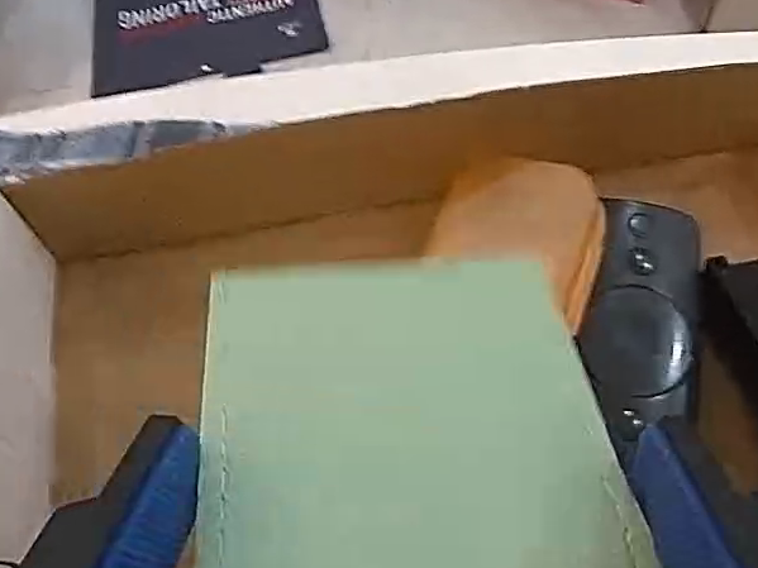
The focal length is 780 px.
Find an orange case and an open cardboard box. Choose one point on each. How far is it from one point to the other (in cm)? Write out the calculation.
Orange case: pixel (520, 206), depth ~ 19.4 cm
Open cardboard box: pixel (420, 117), depth ~ 19.6 cm
Offset across the image ~ 3.4 cm
Depth offset = 19.6 - 19.4 = 0.2 cm
Distance = sqrt(offset across the image**2 + depth offset**2) = sqrt(3.4**2 + 0.2**2) = 3.4 cm
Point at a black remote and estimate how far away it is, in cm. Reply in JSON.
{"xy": [639, 319], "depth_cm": 19.2}
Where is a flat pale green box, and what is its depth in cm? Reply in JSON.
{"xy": [396, 361], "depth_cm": 14.5}
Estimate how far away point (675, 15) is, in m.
1.411
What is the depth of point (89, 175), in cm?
18.4
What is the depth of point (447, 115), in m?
0.197
